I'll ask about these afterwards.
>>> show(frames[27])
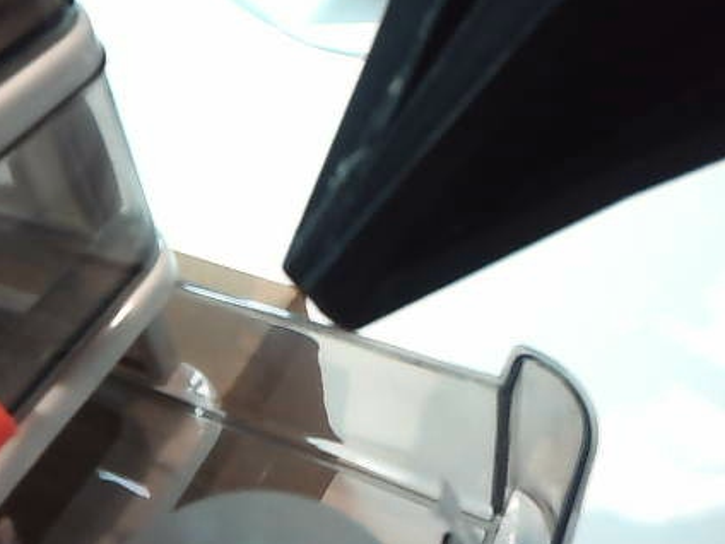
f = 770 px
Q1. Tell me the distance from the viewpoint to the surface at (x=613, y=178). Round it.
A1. 0.09 metres

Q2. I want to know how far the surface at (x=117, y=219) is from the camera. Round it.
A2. 0.14 metres

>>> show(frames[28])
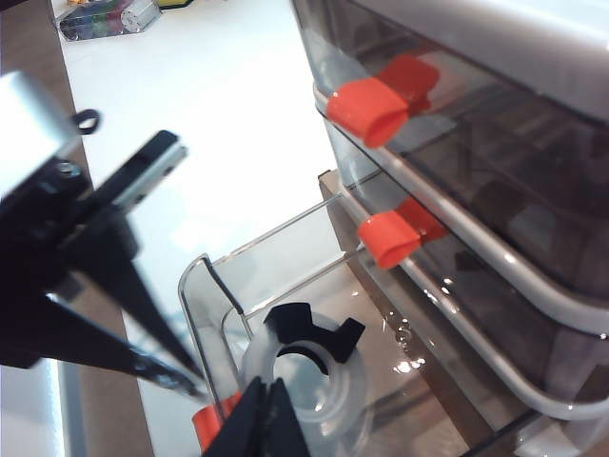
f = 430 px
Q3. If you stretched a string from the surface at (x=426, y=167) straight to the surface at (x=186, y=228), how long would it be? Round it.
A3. 0.35 metres

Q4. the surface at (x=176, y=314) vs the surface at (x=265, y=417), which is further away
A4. The surface at (x=176, y=314)

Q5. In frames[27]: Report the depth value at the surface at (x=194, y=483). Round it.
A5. 0.18 metres

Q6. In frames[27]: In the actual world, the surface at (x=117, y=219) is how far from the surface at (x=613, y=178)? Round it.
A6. 0.09 metres

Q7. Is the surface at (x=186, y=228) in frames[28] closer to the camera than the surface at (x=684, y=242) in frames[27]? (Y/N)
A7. N

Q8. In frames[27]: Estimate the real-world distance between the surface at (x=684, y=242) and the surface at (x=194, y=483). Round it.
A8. 0.25 metres

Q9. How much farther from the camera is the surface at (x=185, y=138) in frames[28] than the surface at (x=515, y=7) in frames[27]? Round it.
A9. 0.45 metres

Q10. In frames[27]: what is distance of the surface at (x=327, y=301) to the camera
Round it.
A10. 0.09 metres

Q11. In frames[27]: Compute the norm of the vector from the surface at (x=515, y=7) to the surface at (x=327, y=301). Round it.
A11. 0.04 metres

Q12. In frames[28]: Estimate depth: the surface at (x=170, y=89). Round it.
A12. 0.62 metres

